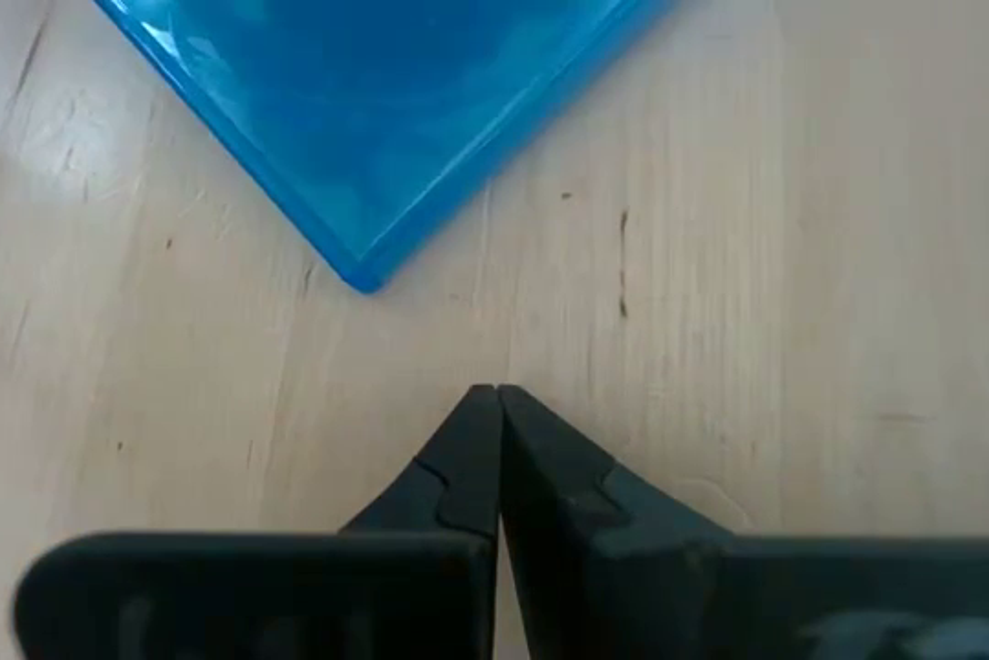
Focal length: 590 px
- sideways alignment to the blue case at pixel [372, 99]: 2 cm to the left
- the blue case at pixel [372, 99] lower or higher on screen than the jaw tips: higher
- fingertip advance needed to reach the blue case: 2 cm
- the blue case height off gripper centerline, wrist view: 6 cm up
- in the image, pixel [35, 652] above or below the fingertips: below
